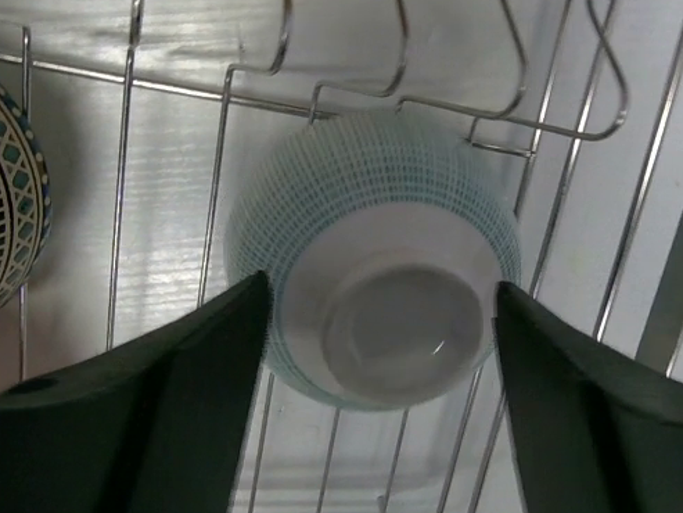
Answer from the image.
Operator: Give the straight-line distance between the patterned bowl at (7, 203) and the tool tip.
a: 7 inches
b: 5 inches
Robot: b: 5 inches
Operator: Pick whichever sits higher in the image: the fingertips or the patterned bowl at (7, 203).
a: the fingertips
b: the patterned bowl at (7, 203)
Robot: b: the patterned bowl at (7, 203)
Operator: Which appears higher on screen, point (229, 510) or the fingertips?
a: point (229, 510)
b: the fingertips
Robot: b: the fingertips
